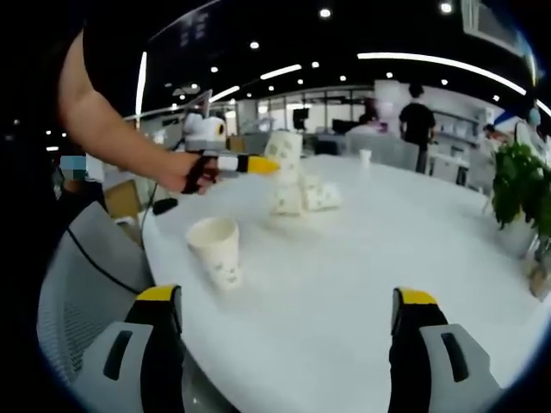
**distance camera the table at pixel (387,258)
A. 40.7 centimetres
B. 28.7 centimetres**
B.

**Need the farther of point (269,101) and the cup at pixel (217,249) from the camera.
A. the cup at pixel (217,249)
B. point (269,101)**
B.

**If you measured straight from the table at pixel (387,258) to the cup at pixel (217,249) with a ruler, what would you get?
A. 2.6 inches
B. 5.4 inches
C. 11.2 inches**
C.

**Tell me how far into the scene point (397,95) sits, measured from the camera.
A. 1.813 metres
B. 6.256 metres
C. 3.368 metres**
C.

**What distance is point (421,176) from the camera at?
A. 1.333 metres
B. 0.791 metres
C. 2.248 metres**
B.

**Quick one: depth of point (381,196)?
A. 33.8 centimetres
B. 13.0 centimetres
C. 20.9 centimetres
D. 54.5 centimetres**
D.

